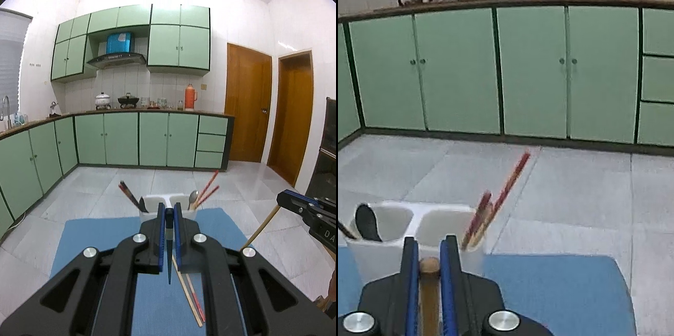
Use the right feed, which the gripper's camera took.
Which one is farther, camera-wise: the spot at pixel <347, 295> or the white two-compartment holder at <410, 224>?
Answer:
spot at pixel <347, 295>
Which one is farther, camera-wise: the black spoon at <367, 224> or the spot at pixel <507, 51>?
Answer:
spot at pixel <507, 51>
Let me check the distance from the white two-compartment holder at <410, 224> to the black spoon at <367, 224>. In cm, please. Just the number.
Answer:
6.3
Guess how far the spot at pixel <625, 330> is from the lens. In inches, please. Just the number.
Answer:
15.9
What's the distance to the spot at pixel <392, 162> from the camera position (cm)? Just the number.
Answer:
198.1
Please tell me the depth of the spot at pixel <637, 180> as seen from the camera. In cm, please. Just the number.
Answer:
171.2
